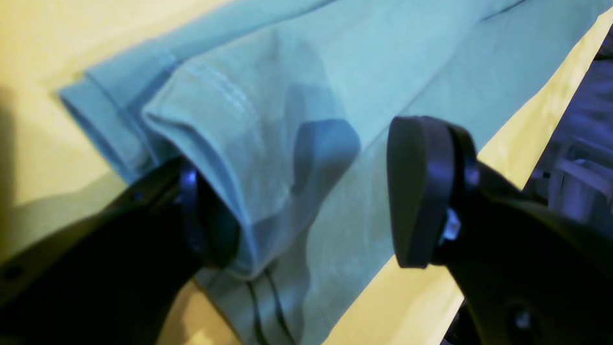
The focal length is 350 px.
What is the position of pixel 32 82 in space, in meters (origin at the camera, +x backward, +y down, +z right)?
(-0.089, -0.023, -0.068)

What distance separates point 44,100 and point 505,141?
1.018 ft

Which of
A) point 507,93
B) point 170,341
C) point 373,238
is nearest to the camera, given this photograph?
point 170,341

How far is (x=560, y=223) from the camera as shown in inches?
2.46

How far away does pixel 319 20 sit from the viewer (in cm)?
13.6

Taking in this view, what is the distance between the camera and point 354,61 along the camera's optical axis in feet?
0.487

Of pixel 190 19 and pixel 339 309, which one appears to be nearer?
pixel 190 19

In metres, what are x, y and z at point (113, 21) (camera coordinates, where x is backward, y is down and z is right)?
(-0.097, -0.041, -0.052)

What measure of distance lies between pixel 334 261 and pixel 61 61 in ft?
0.413

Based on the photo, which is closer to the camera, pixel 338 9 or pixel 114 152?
pixel 114 152

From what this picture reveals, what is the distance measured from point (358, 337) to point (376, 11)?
0.170 m

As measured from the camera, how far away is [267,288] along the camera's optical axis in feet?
0.457

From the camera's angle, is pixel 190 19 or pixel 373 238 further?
pixel 373 238

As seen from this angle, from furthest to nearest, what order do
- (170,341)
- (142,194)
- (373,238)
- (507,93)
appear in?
(507,93) → (373,238) → (170,341) → (142,194)

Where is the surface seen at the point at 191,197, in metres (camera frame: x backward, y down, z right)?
(-0.085, 0.006, -0.027)

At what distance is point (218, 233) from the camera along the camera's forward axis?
9.3 cm

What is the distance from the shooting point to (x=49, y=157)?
0.311 ft

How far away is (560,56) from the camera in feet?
0.999

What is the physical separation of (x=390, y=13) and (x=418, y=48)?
2.6 cm

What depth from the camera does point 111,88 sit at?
0.097 metres

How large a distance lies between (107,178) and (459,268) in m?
0.099

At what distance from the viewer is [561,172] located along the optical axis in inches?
79.29

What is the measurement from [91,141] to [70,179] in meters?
0.012
